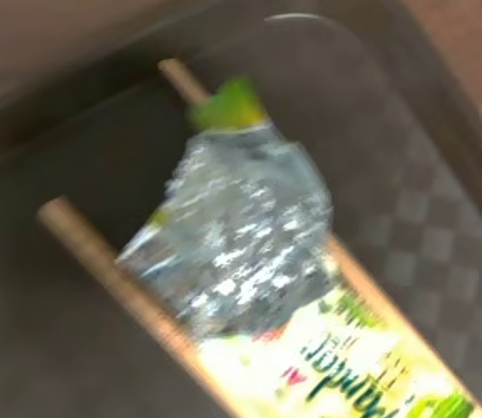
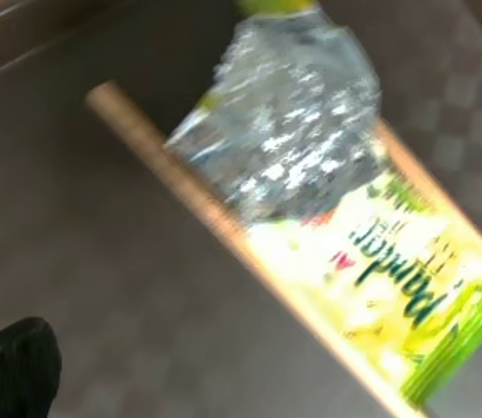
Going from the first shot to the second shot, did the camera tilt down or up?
down
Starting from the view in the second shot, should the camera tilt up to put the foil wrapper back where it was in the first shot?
yes
